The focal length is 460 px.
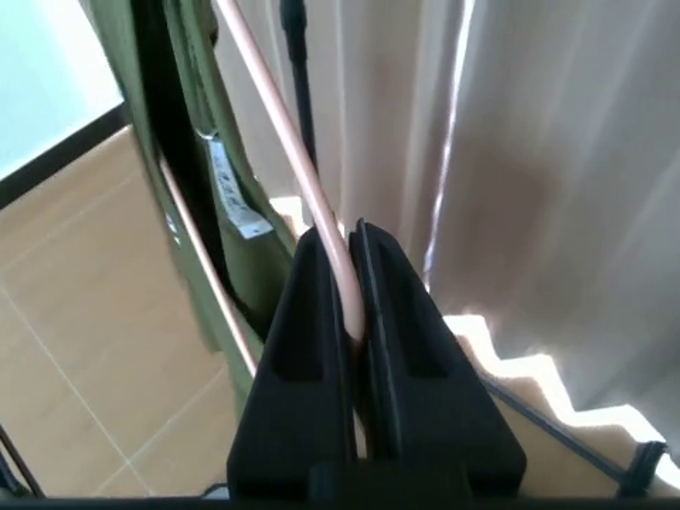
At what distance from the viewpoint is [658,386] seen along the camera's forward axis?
2.812 feet

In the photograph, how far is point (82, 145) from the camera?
1.636 m

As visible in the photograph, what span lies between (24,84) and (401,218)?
132.3 cm

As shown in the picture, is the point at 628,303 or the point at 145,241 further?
the point at 145,241

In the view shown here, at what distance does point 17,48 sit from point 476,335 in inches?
62.38

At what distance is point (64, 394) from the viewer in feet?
3.829

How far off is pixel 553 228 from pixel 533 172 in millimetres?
112

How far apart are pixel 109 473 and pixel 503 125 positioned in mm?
1115

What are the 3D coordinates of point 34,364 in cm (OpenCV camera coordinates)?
(-84.9, 30.6, 122.1)

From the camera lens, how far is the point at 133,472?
41.14 inches

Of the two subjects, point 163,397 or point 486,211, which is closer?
point 486,211

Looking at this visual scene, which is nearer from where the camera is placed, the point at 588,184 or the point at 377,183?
the point at 588,184

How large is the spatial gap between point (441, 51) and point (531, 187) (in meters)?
0.246

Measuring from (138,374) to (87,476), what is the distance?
0.845 feet

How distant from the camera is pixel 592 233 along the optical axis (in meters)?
0.706

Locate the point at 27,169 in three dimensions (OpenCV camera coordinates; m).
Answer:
(-1.102, -0.303, 1.549)

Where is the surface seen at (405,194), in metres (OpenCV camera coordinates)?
(0.132, -0.121, 0.936)

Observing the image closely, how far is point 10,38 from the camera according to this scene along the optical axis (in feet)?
4.343

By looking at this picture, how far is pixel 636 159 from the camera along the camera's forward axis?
1.900 ft

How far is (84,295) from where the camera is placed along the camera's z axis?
1.321m

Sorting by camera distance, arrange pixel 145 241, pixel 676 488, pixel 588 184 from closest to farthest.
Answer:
pixel 588 184 → pixel 676 488 → pixel 145 241

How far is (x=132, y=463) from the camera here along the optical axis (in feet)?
3.469

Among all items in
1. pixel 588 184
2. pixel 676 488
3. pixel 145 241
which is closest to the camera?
pixel 588 184
